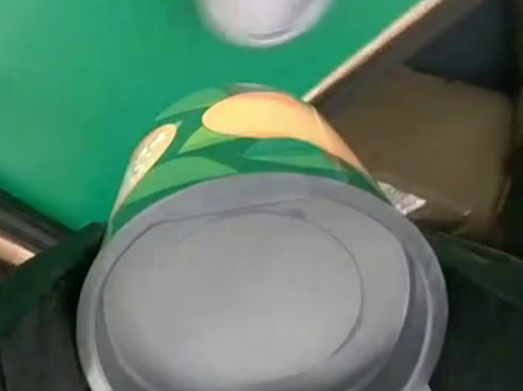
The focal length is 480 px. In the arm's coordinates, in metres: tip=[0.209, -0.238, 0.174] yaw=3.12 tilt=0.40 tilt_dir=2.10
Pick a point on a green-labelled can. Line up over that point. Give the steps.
Green-labelled can: at (262, 289)
Spot straight below the gripper: (250, 243)
Error right in the image ≈ -0.004 m
Error up in the image ≈ 0.012 m (measured parallel to the ground, though from here the point appears below the landing spot)
Image right, in the arm's axes = (cos(yaw), sin(yaw)) = (cos(3.12), sin(3.12)) = (-1.000, 0.022)
Image up, in the arm's axes = (-sin(yaw), cos(yaw)) = (-0.022, -1.000)
Move = error right · image right + error up · image up = -0.004 · (-1.000, 0.022) + 0.012 · (-0.022, -1.000) = (0.004, -0.012) m
New position = tip + move = (0.209, -0.238) + (0.004, -0.012) = (0.213, -0.250) m
Distance to move = √(0.004² + (-0.012)²) = 0.013 m
Already lined up (within 0.02 m)? 0.013 < 0.02, so yes
